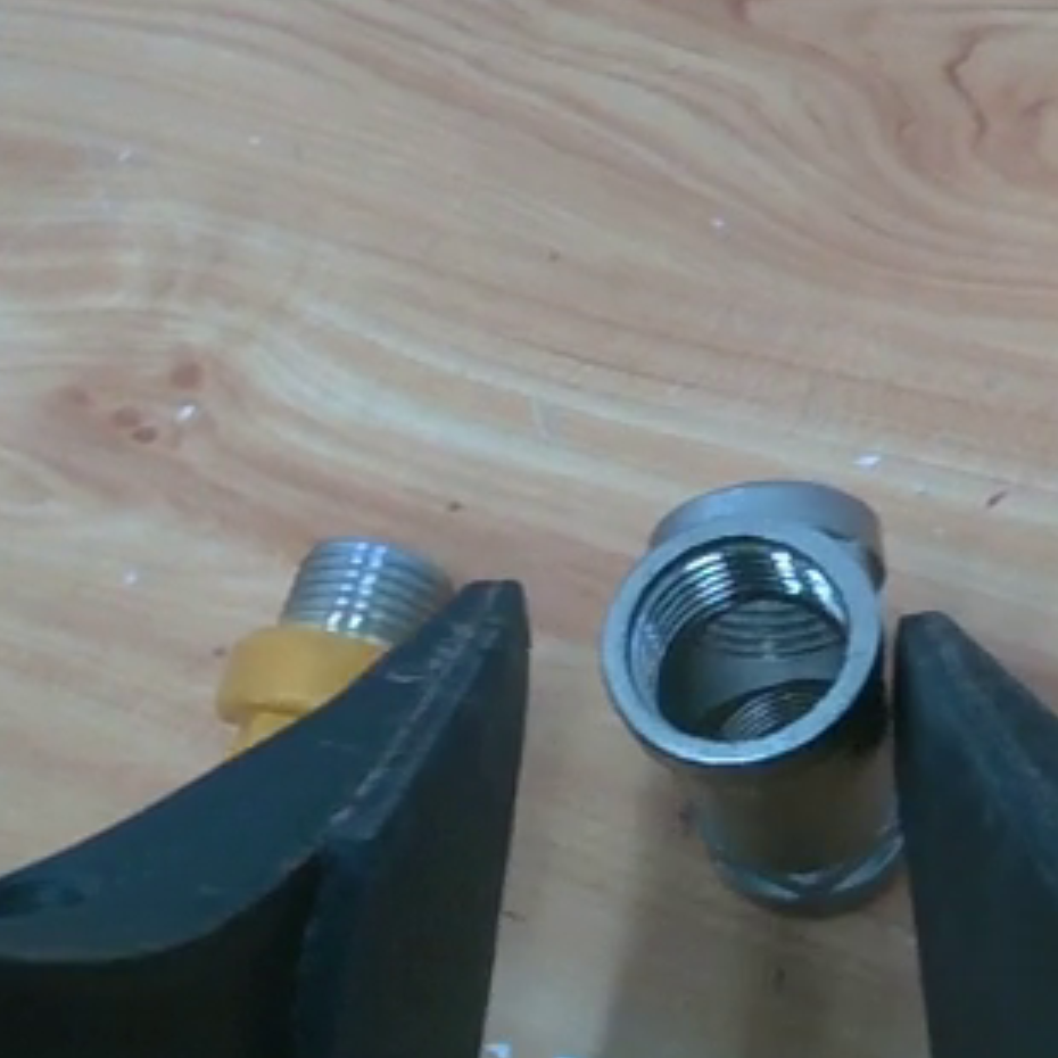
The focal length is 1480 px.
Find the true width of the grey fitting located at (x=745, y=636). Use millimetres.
Somewhere near 25 millimetres.
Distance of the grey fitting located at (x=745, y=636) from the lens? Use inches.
That's 6 inches.
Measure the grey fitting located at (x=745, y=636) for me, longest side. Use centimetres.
5 centimetres.
